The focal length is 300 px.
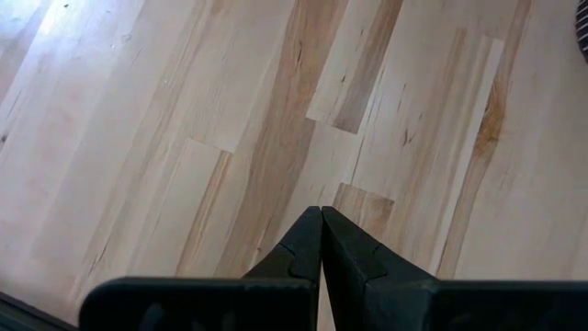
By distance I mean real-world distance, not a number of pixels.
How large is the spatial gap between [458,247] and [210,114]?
0.223 m

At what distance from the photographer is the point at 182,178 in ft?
0.807

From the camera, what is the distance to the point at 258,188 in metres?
0.240

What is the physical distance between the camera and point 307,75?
0.249m

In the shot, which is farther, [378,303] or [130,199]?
[130,199]

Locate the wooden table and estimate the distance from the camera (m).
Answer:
(184, 110), 0.254 m

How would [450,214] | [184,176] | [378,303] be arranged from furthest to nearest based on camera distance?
1. [184,176]
2. [450,214]
3. [378,303]

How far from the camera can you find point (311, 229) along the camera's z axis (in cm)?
8.3

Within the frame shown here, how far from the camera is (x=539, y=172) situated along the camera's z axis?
22.4 cm

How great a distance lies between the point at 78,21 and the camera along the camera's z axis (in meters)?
0.275

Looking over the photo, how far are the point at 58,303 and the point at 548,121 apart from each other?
0.417m

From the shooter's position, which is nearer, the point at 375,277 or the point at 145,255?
the point at 375,277

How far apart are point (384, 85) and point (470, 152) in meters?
0.085

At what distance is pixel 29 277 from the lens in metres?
0.245

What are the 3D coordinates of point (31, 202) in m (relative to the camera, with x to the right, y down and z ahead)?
(-0.228, 0.030, 0.254)

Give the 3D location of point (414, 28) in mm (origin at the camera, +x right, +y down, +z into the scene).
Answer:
(99, -117, 247)

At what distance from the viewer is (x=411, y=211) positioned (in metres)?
0.228

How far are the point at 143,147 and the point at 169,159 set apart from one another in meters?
0.026
